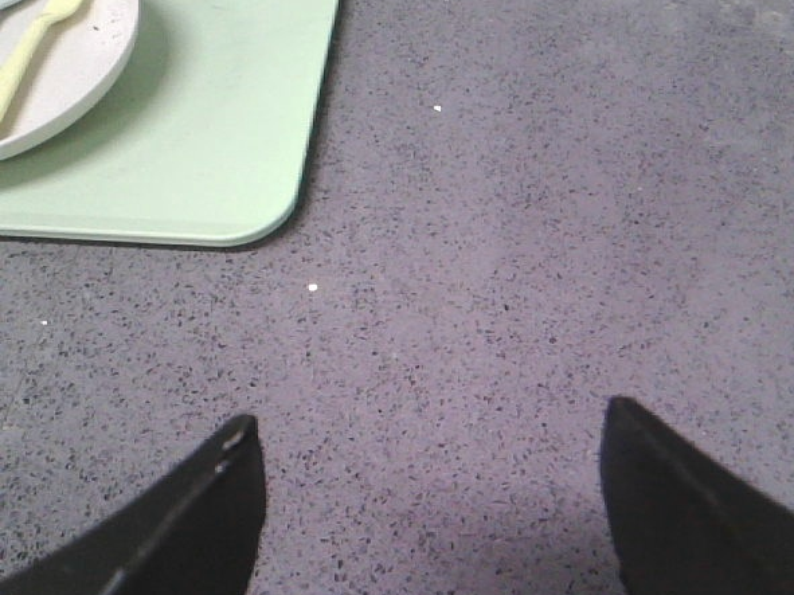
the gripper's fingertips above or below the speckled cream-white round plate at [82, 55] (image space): Below.
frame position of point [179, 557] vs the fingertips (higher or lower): Lower.
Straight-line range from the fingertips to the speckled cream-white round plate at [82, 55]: 0.40 m.
